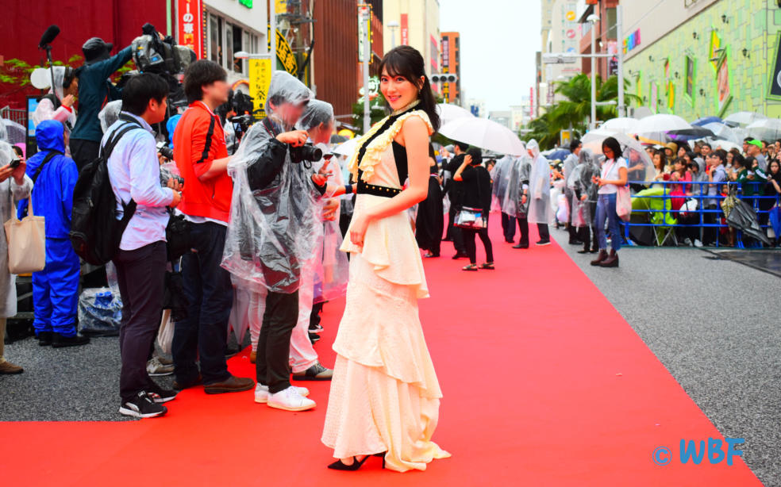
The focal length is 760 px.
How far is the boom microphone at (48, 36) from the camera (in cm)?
705.1
